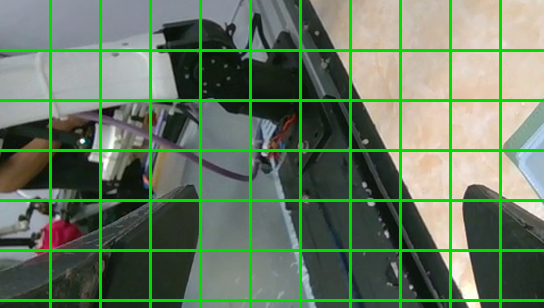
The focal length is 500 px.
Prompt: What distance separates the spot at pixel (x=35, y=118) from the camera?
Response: 0.479 m.

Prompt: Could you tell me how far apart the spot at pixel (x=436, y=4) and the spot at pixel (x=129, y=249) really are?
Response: 0.341 m.

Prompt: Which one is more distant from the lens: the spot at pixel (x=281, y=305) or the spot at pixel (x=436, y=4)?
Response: The spot at pixel (x=281, y=305).

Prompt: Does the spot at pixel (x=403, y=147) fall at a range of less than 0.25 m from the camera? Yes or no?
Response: No.

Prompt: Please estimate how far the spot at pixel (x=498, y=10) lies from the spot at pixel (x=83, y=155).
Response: 1.440 m.

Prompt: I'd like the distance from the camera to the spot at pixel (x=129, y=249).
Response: 0.104 m.

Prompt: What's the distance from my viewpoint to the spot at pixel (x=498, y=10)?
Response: 0.313 m.

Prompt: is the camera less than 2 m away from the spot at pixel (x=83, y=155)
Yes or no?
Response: Yes.

